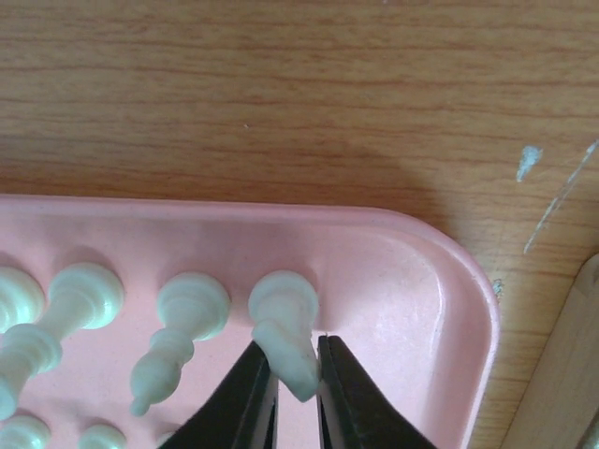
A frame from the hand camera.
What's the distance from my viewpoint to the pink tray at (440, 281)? Its depth is about 94 millimetres.
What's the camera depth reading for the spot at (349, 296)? 99 millimetres from the camera.
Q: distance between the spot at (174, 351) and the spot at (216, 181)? I'd say 41 millimetres.
